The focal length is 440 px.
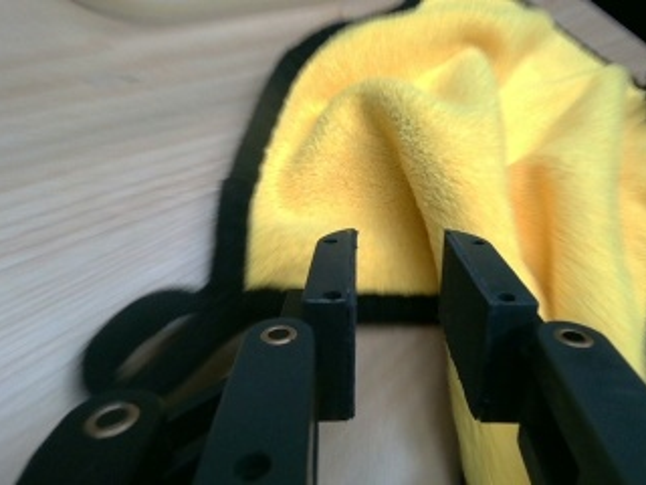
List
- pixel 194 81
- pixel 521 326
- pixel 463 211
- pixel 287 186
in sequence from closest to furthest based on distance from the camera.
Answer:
1. pixel 521 326
2. pixel 463 211
3. pixel 287 186
4. pixel 194 81

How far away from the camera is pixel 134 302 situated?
12.8 centimetres

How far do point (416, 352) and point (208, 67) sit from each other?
0.145 metres

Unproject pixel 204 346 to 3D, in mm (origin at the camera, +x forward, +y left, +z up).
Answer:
(104, 27, -24)

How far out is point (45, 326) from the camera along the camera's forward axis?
11.8 centimetres

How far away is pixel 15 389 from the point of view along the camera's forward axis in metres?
0.109

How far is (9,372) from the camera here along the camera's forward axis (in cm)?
11.0

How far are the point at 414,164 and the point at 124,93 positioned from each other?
0.365 ft

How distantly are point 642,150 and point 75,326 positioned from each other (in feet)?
0.968

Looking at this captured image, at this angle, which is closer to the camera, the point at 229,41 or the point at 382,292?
the point at 382,292

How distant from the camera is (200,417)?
0.218 ft

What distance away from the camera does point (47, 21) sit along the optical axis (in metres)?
0.179

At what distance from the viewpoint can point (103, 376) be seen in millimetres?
115

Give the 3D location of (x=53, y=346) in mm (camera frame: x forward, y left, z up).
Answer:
(116, 68, -26)

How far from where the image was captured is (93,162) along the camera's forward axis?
0.149 m

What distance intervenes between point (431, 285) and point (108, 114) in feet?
0.423

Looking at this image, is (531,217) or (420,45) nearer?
(531,217)
